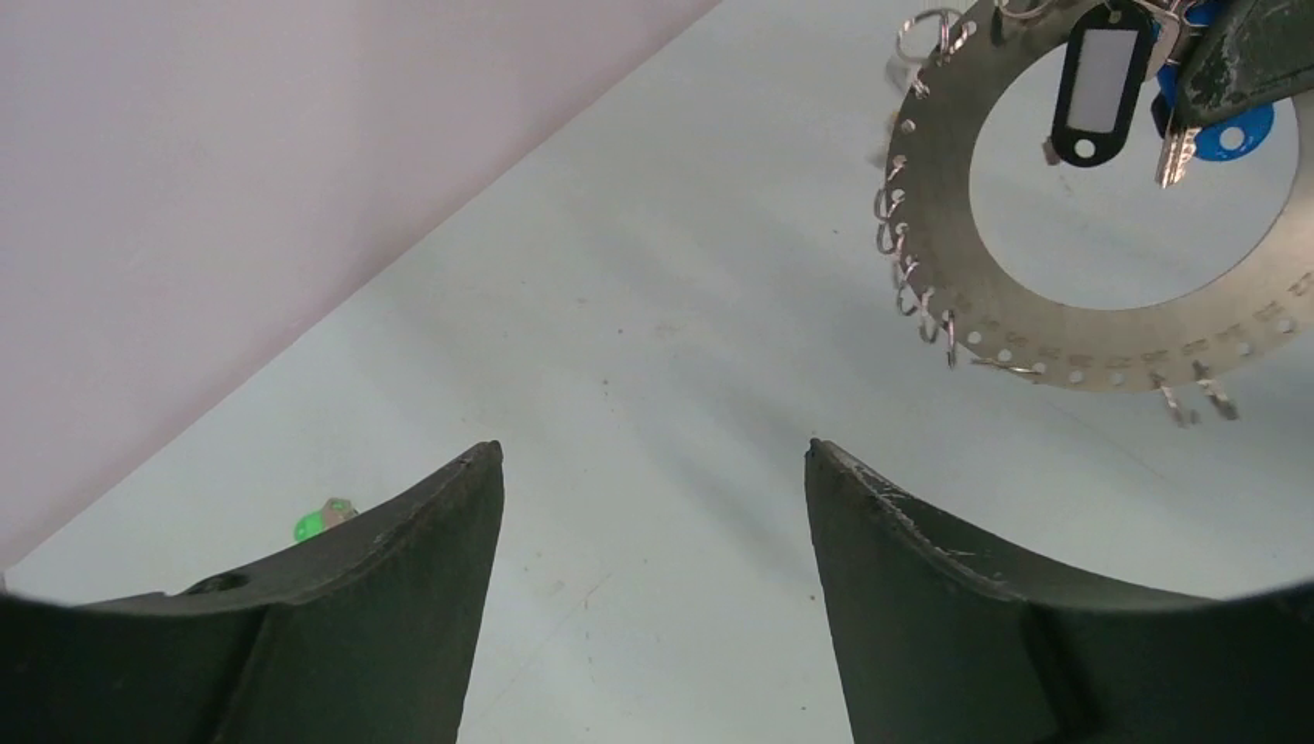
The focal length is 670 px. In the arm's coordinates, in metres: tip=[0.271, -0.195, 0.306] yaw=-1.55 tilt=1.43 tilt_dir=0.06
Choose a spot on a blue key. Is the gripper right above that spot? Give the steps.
Blue key: at (1234, 137)
Spot straight below the gripper: (782, 659)
Gap right in the image: about 0.159 m
Gap up in the image: about 0.089 m
Image right, in the arm's axes = (cos(yaw), sin(yaw)) = (cos(-1.55), sin(-1.55)) = (0.021, -1.000)
Image up, in the arm's axes = (-sin(yaw), cos(yaw)) = (1.000, 0.021)
Move = gap right * image right + gap up * image up = 0.159 * (0.021, -1.000) + 0.089 * (1.000, 0.021) = (0.092, -0.157) m
Goal = tip + move = (0.271, -0.195) + (0.092, -0.157) = (0.363, -0.352) m
Distance to move = sqrt(0.092^2 + (-0.157)^2) = 0.182 m
Lined up (within 0.02 m)? 0.182 >= 0.02, so no
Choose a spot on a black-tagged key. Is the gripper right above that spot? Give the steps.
Black-tagged key: at (1097, 78)
Spot straight below the gripper: (782, 659)
Gap right in the image: about 0.131 m
Gap up in the image: about 0.115 m
Image right, in the arm's axes = (cos(yaw), sin(yaw)) = (cos(-1.55), sin(-1.55)) = (0.021, -1.000)
Image up, in the arm's axes = (-sin(yaw), cos(yaw)) = (1.000, 0.021)
Move = gap right * image right + gap up * image up = 0.131 * (0.021, -1.000) + 0.115 * (1.000, 0.021) = (0.118, -0.129) m
Goal = tip + move = (0.271, -0.195) + (0.118, -0.129) = (0.389, -0.324) m
Distance to move = sqrt(0.118^2 + (-0.129)^2) = 0.175 m
Lined up (within 0.02 m)? 0.175 >= 0.02, so no
